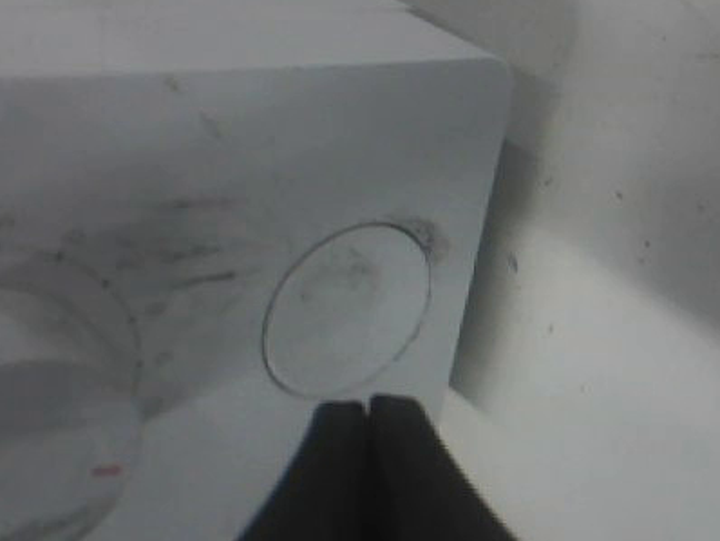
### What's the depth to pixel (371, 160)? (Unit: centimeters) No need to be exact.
15 cm

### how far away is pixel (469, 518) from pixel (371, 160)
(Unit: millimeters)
72 mm

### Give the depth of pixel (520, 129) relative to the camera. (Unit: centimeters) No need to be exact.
18 cm

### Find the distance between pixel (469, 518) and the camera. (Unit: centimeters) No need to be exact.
9 cm

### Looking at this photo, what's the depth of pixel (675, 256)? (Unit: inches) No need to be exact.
6 in

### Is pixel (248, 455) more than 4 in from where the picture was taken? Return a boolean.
true

